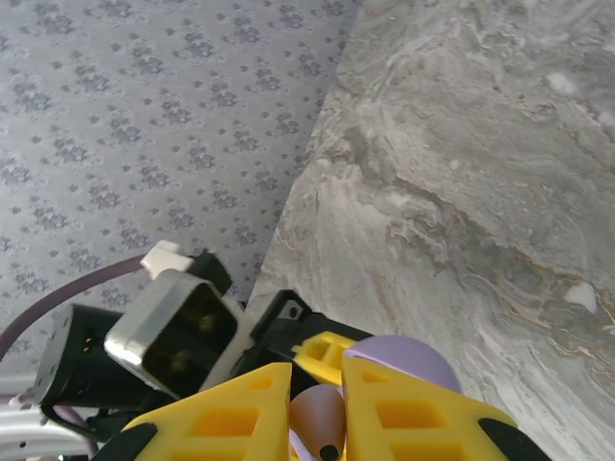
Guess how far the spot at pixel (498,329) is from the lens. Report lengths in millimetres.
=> It's roughly 316 millimetres from the lens.
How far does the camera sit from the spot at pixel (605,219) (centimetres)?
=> Roughly 27 centimetres.
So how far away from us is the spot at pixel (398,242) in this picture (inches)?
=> 17 inches from the camera.
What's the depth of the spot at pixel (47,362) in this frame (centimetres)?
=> It's about 23 centimetres away.
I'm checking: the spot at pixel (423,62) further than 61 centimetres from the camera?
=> Nope
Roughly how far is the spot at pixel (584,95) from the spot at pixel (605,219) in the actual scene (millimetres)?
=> 106 millimetres or so.
